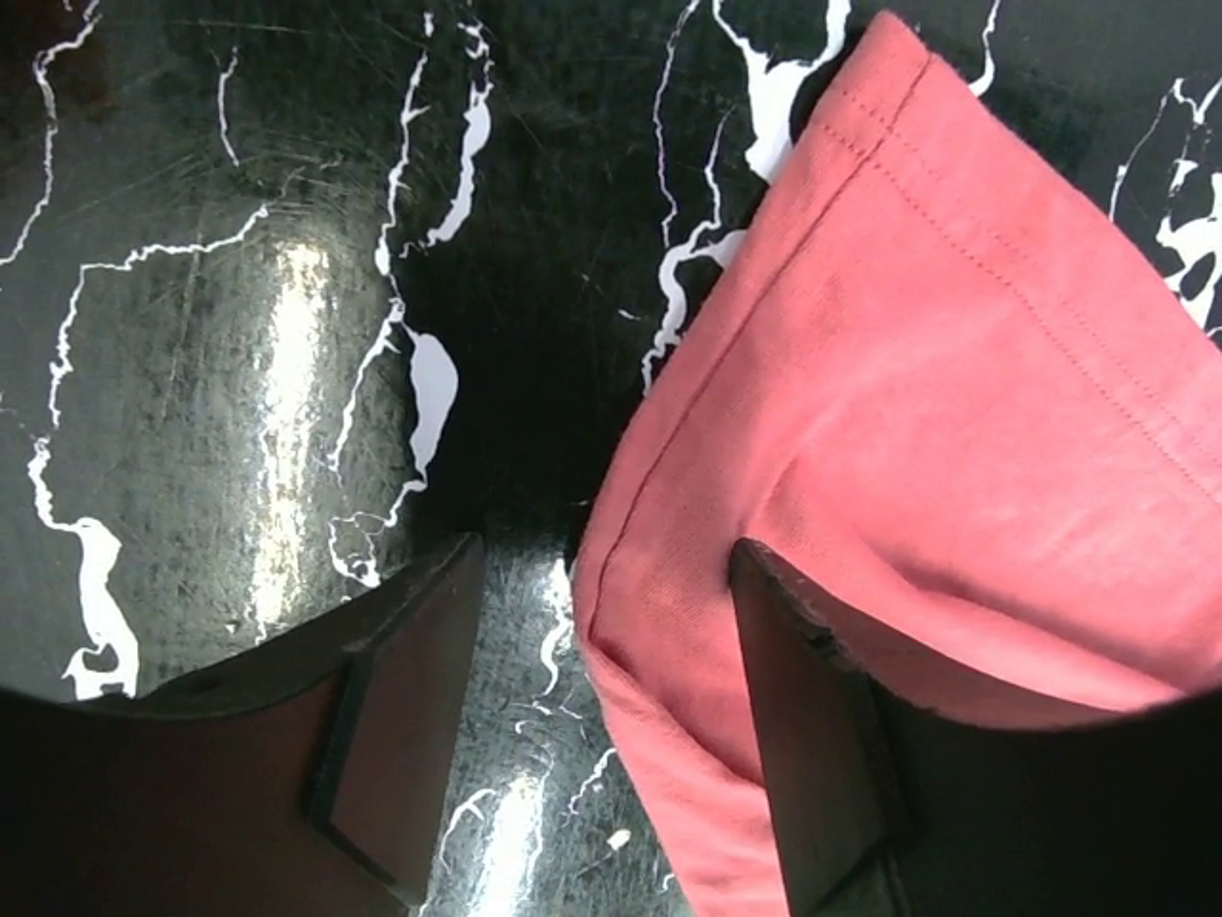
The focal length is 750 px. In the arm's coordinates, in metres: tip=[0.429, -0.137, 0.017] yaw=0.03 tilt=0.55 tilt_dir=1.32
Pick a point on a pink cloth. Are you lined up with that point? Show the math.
Pink cloth: pixel (940, 390)
Going straight down, the gripper lands at: (603, 558)
Error right in the image ≈ 0.069 m
Error up in the image ≈ 0.033 m
Image right, in the arm's axes = (cos(yaw), sin(yaw)) = (cos(0.03), sin(0.03)) = (1.000, 0.030)
Image up, in the arm's axes = (-sin(yaw), cos(yaw)) = (-0.030, 1.000)
Move = error right × image right + error up × image up = 0.069 × (1.000, 0.030) + 0.033 × (-0.030, 1.000) = (0.068, 0.035) m
New position = tip + move = (0.429, -0.137) + (0.068, 0.035) = (0.497, -0.102) m
Length of the move = √(0.068² + 0.035²) = 0.076 m
Lined up (within 0.02 m)? 0.076 ≥ 0.02, so no
